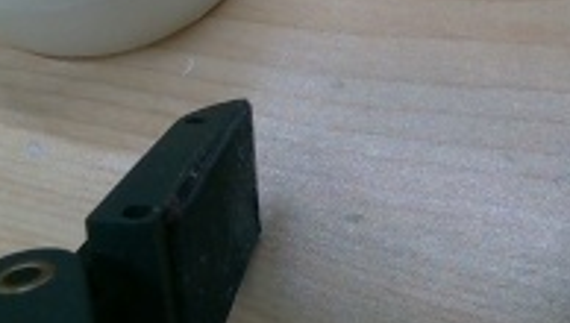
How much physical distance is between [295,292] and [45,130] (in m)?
0.06

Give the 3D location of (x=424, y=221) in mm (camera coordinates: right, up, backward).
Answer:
(23, -10, -105)

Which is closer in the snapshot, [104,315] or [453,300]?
[104,315]

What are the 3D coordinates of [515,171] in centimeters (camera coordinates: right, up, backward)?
(4.0, -0.2, -10.6)

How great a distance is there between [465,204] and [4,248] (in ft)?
0.25

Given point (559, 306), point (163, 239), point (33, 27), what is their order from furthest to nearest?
point (33, 27) → point (559, 306) → point (163, 239)

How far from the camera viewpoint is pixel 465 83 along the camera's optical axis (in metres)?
0.11

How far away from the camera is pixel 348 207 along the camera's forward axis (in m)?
0.11

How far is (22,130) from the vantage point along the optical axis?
12.4cm

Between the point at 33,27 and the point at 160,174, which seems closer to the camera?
the point at 160,174

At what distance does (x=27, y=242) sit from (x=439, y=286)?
0.07 m

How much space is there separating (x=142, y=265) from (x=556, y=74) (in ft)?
0.27

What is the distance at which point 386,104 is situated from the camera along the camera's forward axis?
115mm

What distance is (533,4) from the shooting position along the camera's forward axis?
12.0 centimetres

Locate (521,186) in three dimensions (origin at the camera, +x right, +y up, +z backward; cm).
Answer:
(4.0, -0.4, -10.4)

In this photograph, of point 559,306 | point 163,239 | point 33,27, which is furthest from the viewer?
point 33,27

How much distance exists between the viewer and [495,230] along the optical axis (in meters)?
0.10

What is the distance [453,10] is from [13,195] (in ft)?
0.28

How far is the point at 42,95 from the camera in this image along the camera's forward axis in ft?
0.42

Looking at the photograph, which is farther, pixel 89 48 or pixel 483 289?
pixel 89 48

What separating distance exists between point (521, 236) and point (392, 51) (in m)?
0.04

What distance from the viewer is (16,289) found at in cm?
6.6

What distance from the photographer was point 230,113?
0.09m
